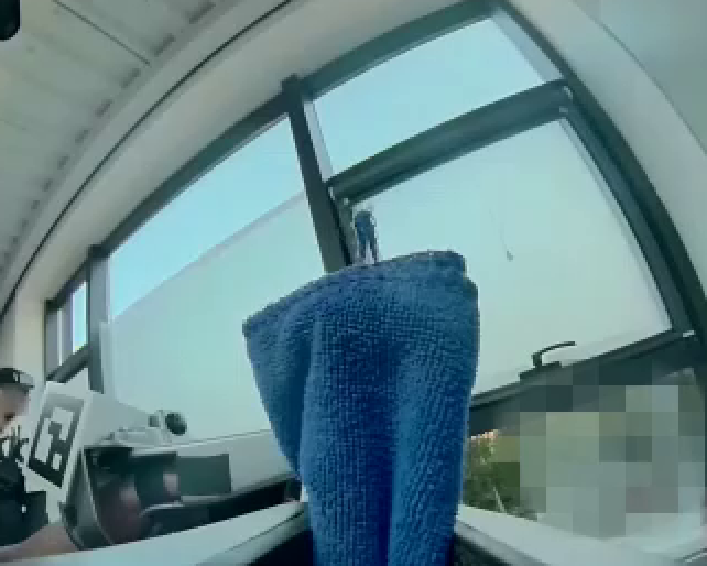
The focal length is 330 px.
Prompt: Distance of the blue cloth seen at (364, 450) from the lens?
a: 82 millimeters
b: 28 millimeters
c: 40 millimeters
d: 57 millimeters
Response: d

Prompt: is the camera less than 1000 millimeters away from the point at (492, 395)
a: No
b: Yes
Response: b

Prompt: Determine whether the point at (175, 252) is positioned at a distance of less than 3000 millimeters from the camera.
a: No
b: Yes
Response: b

Prompt: Need depth of the point at (507, 133) from the camera.
a: 4126 millimeters
b: 1560 millimeters
c: 2537 millimeters
d: 959 millimeters
Response: d

Prompt: I need to know which is nearer the camera, the point at (390, 60) or the point at (545, 230).
a: the point at (390, 60)
b: the point at (545, 230)
Response: b

Prompt: So how far away from us is the point at (523, 355) in this picture?
a: 347 millimeters
b: 1252 millimeters
c: 816 millimeters
d: 532 millimeters
Response: c

